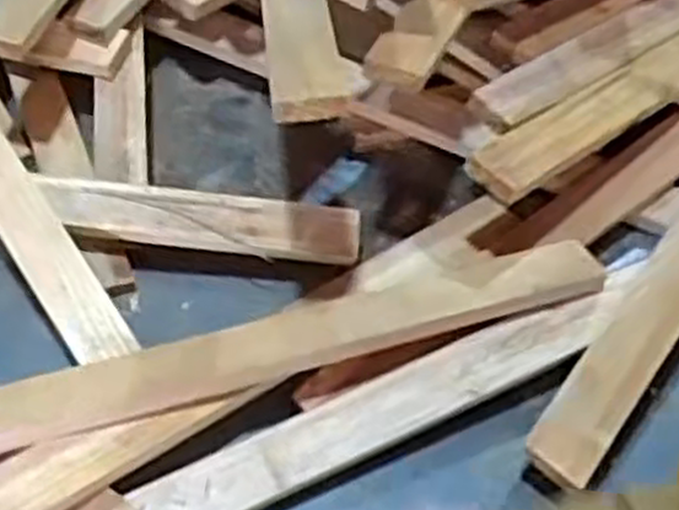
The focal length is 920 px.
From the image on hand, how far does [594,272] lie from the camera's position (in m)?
0.64

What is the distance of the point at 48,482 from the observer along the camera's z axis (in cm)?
49.5

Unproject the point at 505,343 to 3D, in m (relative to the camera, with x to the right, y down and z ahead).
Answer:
(0.106, 0.058, 0.620)

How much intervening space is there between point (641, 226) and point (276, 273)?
284mm

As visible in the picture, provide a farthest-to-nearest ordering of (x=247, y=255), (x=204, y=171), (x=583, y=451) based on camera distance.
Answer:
(x=204, y=171) → (x=247, y=255) → (x=583, y=451)

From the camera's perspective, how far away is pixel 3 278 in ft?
2.09

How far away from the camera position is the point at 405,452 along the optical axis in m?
0.60

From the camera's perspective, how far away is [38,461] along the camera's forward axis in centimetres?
50.0

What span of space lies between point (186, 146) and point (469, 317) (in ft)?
0.94

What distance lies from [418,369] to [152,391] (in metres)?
0.17

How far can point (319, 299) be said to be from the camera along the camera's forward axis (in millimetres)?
634

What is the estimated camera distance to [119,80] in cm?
71.9

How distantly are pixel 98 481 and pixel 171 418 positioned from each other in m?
0.06

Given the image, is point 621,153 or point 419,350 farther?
point 621,153

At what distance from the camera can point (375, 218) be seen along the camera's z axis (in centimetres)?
71.9

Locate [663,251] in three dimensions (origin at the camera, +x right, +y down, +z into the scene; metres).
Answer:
(0.218, -0.002, 0.671)

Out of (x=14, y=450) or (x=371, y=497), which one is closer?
(x=14, y=450)

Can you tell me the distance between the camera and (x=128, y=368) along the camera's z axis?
544 mm

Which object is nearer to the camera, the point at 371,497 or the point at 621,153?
the point at 371,497

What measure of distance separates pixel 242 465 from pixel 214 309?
0.449 feet

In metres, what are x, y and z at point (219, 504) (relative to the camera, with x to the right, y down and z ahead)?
(-0.072, 0.149, 0.541)

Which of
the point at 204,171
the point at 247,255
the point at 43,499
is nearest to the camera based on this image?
the point at 43,499

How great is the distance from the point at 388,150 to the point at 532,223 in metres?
0.14
